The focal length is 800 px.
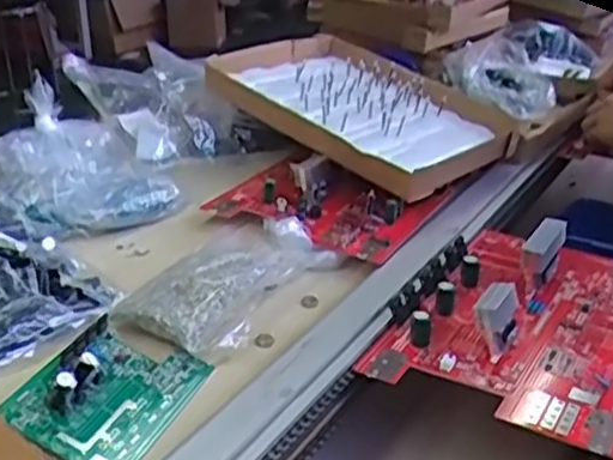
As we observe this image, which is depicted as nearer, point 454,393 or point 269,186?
point 454,393

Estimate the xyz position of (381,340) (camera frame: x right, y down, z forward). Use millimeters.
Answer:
(61, 90, 647)

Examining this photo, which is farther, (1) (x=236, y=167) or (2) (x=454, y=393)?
(1) (x=236, y=167)

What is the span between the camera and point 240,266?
2.273 feet

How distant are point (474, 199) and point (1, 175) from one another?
1.655 feet

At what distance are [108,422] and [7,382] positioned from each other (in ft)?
0.33

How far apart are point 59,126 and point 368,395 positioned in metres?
0.45

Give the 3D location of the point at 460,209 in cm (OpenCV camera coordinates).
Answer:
(16.6, -2.3, 85.6)

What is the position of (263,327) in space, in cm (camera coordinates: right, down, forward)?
(-3.5, 8.1, 66.4)

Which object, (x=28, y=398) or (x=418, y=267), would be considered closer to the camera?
(x=28, y=398)

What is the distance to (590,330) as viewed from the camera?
657 mm

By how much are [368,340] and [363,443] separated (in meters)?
0.09

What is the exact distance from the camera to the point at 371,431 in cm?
65.4

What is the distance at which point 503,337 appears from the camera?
632 mm

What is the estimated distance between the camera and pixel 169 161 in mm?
875

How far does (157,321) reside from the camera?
2.041ft

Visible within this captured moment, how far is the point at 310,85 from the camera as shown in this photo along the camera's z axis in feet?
3.14

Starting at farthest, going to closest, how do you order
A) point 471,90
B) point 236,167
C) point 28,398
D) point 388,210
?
point 471,90 > point 236,167 > point 388,210 > point 28,398

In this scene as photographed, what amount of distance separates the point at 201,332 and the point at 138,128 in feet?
1.39

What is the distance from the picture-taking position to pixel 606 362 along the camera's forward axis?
62.0 centimetres

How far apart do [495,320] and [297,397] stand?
17.0 centimetres

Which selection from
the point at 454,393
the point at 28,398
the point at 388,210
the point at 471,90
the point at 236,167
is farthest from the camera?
the point at 471,90

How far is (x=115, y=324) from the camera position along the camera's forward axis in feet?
2.09
